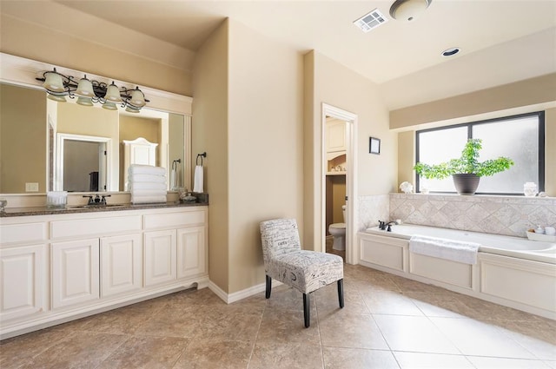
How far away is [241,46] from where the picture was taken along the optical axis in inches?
93.5

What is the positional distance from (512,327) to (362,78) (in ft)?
10.7

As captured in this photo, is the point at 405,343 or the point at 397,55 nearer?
the point at 405,343

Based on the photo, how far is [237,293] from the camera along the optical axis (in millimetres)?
2346

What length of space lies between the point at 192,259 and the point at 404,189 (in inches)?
134

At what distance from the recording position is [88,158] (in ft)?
7.89

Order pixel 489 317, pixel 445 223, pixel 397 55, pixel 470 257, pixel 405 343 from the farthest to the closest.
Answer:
pixel 445 223 → pixel 397 55 → pixel 470 257 → pixel 489 317 → pixel 405 343

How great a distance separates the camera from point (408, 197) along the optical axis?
3.86m

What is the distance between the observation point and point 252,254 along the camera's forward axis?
2477mm

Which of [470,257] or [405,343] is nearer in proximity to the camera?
[405,343]

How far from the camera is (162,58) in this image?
278cm

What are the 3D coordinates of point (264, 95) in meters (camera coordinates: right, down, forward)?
(-0.15, -0.97, 2.56)

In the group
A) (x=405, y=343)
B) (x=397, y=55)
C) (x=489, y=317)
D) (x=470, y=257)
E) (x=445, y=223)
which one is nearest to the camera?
(x=405, y=343)

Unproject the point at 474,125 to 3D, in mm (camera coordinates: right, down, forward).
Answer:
(2970, -892, 3523)

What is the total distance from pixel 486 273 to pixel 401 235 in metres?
0.85

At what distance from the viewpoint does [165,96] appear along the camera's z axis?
2.81m

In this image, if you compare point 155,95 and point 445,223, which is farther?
point 445,223

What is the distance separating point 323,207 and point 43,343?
8.99ft

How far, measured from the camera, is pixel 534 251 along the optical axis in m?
2.38

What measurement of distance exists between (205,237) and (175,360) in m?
1.25

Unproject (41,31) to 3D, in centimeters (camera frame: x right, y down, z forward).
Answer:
(-219, -141, 216)

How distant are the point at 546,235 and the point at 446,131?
1906 mm

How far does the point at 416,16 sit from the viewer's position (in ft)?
6.95
